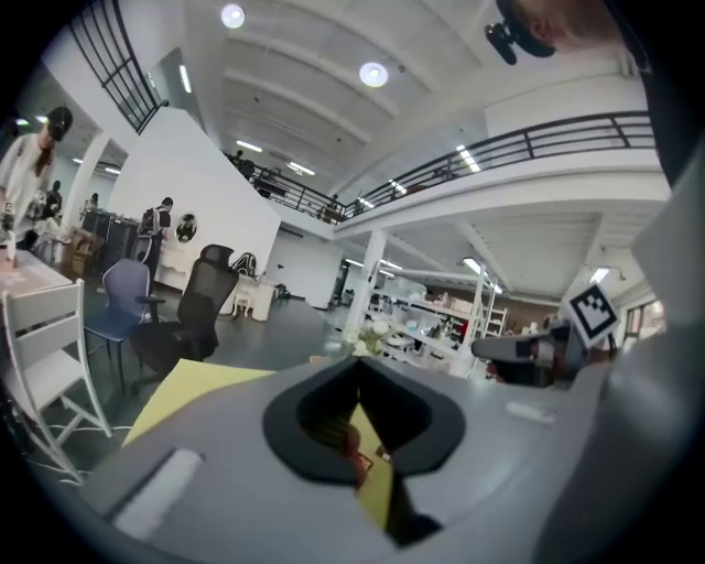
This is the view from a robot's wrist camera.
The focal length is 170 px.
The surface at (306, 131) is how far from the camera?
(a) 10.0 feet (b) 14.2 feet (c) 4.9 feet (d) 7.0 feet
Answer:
(b) 14.2 feet
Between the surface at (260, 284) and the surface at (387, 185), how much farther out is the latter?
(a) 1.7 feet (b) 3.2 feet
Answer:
(b) 3.2 feet
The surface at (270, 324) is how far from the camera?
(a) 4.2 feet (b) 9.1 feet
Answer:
(b) 9.1 feet
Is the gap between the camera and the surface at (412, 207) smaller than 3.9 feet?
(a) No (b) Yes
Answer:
(a) No
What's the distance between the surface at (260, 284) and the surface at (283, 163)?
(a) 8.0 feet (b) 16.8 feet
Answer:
(b) 16.8 feet
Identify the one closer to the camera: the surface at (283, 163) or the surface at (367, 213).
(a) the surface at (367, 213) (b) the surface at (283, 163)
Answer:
(a) the surface at (367, 213)
